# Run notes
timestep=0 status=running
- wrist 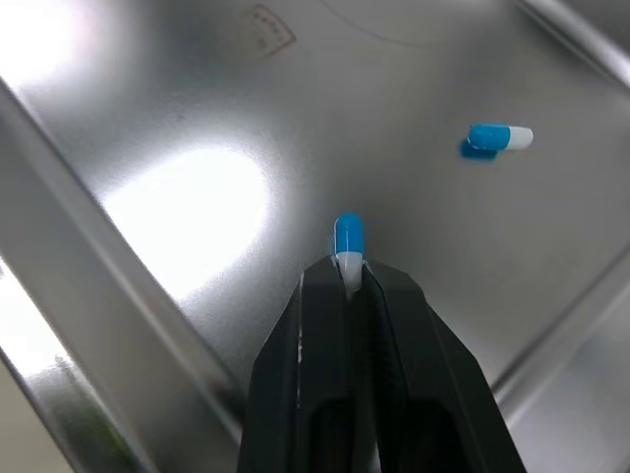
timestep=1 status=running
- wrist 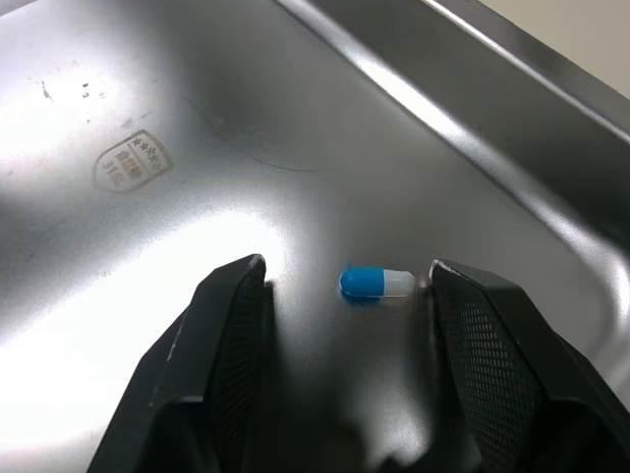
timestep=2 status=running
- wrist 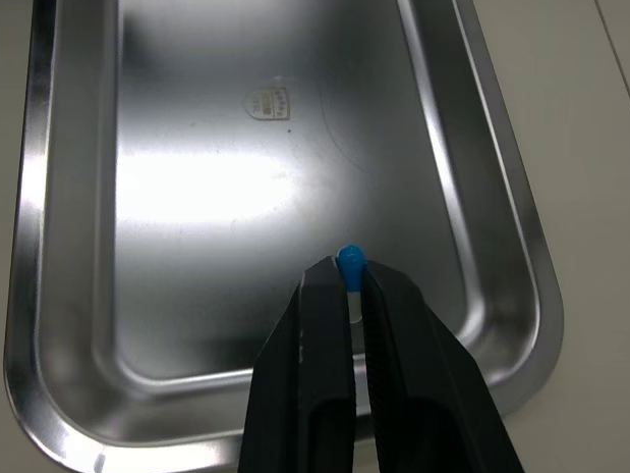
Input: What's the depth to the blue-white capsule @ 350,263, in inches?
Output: 3.8
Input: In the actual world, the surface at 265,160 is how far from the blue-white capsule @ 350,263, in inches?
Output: 4.3
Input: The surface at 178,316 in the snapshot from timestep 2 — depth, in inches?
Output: 6.5
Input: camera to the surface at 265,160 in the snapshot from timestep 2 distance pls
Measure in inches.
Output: 7.5
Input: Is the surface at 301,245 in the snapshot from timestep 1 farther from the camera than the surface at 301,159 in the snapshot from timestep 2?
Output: no
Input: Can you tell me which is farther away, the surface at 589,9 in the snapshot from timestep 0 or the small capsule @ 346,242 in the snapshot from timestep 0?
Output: surface at 589,9 in the snapshot from timestep 0
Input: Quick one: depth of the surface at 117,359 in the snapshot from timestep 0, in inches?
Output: 3.9
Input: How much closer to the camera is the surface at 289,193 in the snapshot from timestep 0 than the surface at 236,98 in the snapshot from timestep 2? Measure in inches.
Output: 3.3
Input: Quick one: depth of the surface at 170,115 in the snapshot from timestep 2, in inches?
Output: 7.6
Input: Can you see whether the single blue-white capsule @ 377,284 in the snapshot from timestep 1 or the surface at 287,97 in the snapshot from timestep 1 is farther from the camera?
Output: surface at 287,97 in the snapshot from timestep 1
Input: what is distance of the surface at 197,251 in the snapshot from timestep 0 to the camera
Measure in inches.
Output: 4.3
